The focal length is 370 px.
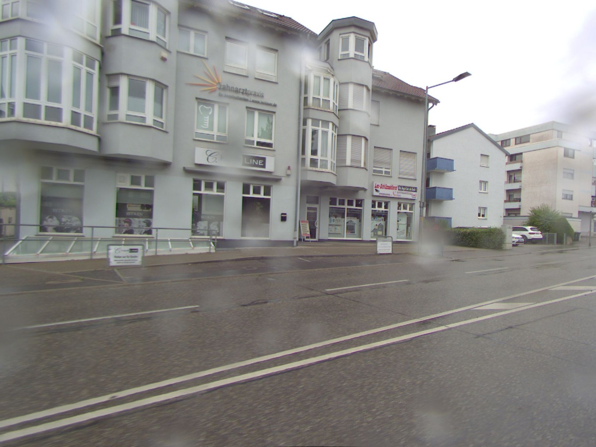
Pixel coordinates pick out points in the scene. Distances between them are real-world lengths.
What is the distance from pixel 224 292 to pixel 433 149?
86.1 feet

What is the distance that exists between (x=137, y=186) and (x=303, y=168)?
7.60m

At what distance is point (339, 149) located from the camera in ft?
67.1

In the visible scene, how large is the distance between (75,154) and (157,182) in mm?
2855

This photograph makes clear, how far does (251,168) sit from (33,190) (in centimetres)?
802

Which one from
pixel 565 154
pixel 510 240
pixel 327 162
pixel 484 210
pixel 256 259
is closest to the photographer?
pixel 256 259

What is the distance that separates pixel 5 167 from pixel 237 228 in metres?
33.5

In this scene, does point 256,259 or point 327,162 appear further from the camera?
point 327,162

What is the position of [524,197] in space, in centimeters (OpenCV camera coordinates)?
(3271, -367, 5115)

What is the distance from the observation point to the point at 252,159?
1654cm

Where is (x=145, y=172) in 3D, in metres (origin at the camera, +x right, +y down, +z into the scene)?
(-6.18, -2.00, 15.37)

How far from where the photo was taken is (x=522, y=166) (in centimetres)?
5161

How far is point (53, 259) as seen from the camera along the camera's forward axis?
38.1 ft

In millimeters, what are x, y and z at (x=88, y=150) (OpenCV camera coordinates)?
(-7745, -2603, 14130)

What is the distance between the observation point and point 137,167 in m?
14.9

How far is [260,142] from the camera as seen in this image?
64.9 feet

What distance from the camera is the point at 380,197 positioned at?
918 inches

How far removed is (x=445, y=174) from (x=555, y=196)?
78.1ft

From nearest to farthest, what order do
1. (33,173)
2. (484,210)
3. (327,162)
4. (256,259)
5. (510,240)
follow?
(256,259), (33,173), (327,162), (510,240), (484,210)

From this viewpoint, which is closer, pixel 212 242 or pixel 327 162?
pixel 212 242

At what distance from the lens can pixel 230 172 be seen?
1629 cm

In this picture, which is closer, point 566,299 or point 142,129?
point 566,299

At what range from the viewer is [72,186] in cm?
1445
